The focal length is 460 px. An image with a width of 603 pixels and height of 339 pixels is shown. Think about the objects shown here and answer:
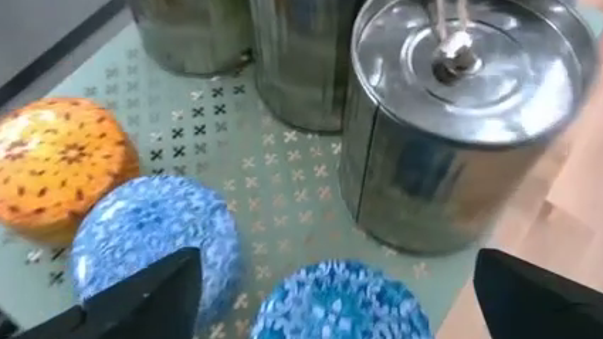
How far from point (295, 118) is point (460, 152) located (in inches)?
4.17

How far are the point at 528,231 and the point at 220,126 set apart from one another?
0.290 metres

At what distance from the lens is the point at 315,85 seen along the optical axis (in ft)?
0.688

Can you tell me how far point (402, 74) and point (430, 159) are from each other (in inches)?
1.16

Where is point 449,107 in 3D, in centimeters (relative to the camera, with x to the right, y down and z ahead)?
(4.6, -2.0, 14.6)

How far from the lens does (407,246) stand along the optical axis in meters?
0.213

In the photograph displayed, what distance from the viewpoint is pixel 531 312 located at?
0.084 meters

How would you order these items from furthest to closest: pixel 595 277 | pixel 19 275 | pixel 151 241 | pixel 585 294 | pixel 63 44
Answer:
1. pixel 63 44
2. pixel 595 277
3. pixel 19 275
4. pixel 151 241
5. pixel 585 294

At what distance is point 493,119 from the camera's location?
14.4 cm

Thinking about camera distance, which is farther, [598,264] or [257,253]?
[598,264]

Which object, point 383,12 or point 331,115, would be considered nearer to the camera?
point 383,12

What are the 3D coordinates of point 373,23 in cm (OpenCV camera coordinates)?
(2.5, -5.1, 16.3)

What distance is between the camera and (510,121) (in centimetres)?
14.3

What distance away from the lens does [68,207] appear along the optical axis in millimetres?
169

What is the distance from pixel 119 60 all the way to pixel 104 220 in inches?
5.28

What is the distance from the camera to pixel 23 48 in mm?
1613

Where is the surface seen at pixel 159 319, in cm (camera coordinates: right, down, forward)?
(-2.6, 2.7, 8.2)

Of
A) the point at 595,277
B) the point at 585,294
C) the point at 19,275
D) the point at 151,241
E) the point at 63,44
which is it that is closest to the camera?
the point at 585,294

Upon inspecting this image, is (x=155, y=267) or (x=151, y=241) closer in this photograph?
(x=155, y=267)

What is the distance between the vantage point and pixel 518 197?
409mm

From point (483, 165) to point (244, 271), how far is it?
0.388 ft

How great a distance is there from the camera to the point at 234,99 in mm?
248

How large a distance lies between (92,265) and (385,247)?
0.130 metres
